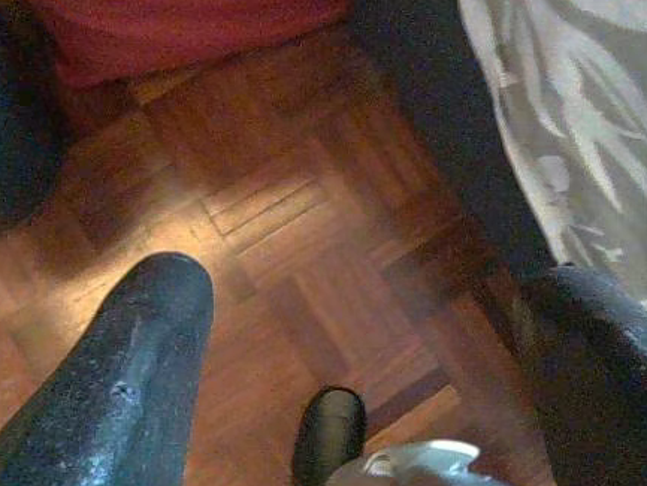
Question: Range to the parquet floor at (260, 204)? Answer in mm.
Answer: 668 millimetres

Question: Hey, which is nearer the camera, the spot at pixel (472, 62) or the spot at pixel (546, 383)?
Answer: the spot at pixel (546, 383)

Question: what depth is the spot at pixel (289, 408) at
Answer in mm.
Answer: 640 millimetres

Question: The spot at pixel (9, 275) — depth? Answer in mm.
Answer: 643 millimetres

